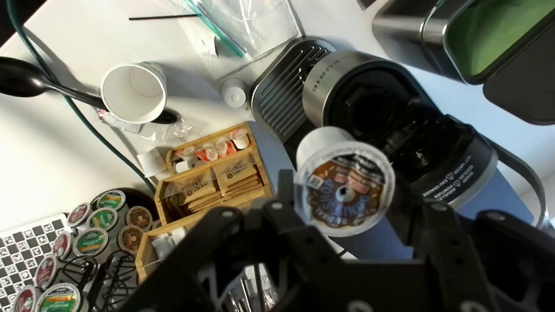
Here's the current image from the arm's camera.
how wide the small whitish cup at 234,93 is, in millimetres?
45
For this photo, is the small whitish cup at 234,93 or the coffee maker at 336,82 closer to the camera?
coffee maker
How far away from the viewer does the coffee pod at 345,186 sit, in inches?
6.0
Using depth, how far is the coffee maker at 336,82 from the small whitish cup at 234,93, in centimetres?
27.3
